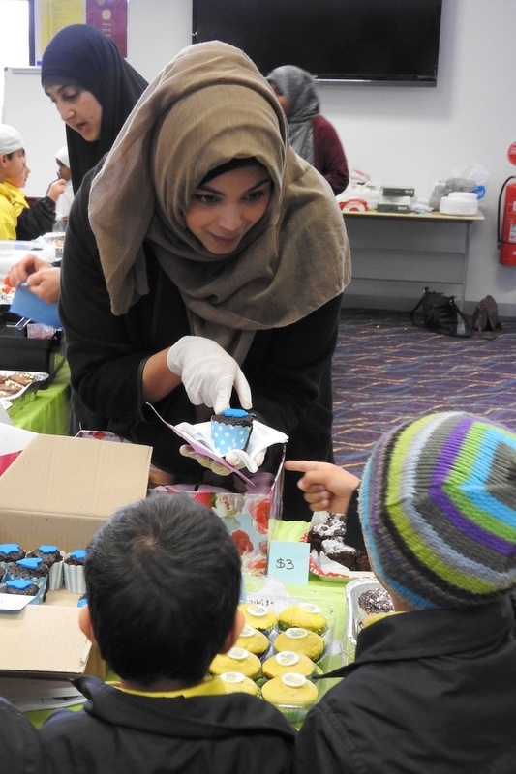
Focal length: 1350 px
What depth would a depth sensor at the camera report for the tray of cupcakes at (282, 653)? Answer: 1.86 m
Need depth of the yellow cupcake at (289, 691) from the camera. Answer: 1.78 m
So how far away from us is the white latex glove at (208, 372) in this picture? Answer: 2.09 m
